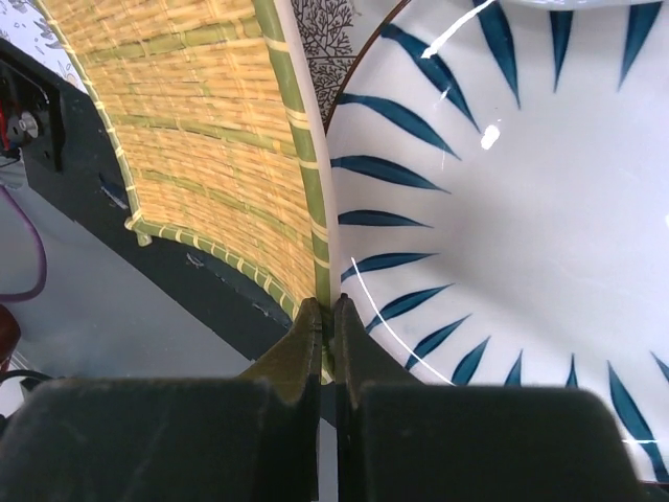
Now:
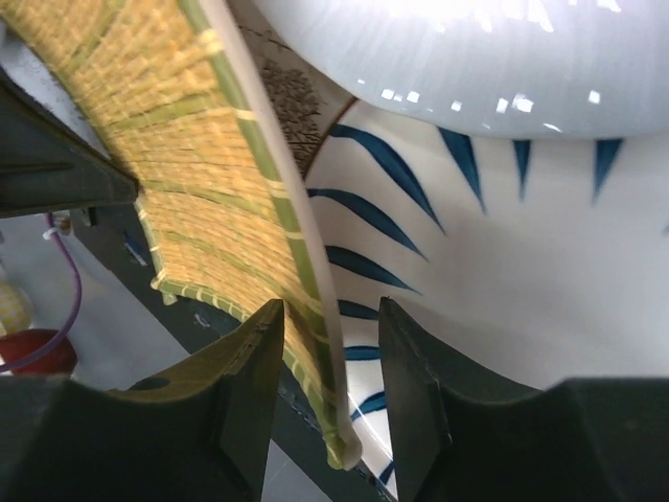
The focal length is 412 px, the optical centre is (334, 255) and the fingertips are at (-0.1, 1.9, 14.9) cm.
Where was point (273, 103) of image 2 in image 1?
[300, 17]
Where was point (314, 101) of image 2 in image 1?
[347, 13]
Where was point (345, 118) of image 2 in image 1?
[397, 16]
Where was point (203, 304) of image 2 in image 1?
[182, 246]
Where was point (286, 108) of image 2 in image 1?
[316, 21]
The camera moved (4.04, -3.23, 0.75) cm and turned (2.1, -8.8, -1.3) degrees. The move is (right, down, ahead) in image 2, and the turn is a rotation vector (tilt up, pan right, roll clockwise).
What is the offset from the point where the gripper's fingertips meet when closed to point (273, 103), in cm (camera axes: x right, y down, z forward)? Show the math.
Same point in image 1: (300, 17)
Lens distortion: small
Corrected for the turn = (300, 17) rotated by (-2.1, 8.8, 1.3) degrees = (369, 37)
Disparity in x = 369 - 273 = 96 px
Pixels from centre = 369 - 334 = 35 px
Depth = (focal length × move right - pixels from centre × move ahead) / disparity = (412 × 4.04 - 35 × 0.75) / 96 = (1664.48 - 26.25) / 96 = 1638.23 / 96 = 17.1 cm
Right of the camera = (x - centre x) × depth / focal length = (273 - 334) × 17.1 / 412 = -2.5 cm
Down from the camera = (y - centre y) × depth / focal length = (103 - 255) × 17.1 / 412 = -6.3 cm
From the fingertips = (right, down, depth) - fingertips = (-2.5, -6.3, 17.1) - (-0.1, 1.9, 14.9) = (-2.4, -8.2, 2.2) cm
Would the fingertips close on that exact spot? no
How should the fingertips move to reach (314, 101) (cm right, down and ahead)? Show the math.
Same point in image 1: (347, 13)
Lens distortion: small
Corrected for the turn = (347, 13) rotated by (-2.1, 8.8, 1.3) degrees = (416, 30)
Disparity in x = 416 - 314 = 102 px
Pixels from centre = 416 - 334 = 82 px
Depth = (focal length × move right - pixels from centre × move ahead) / disparity = (412 × 4.04 - 82 × 0.75) / 102 = (1664.48 - 61.5) / 102 = 1602.98 / 102 = 15.7 cm
Right of the camera = (x - centre x) × depth / focal length = (314 - 334) × 15.7 / 412 = -0.8 cm
Down from the camera = (y - centre y) × depth / focal length = (101 - 255) × 15.7 / 412 = -5.9 cm
From the fingertips = (right, down, depth) - fingertips = (-0.8, -5.9, 15.7) - (-0.1, 1.9, 14.9) = (-0.7, -7.8, 0.8) cm
Would the fingertips close on that exact spot? no
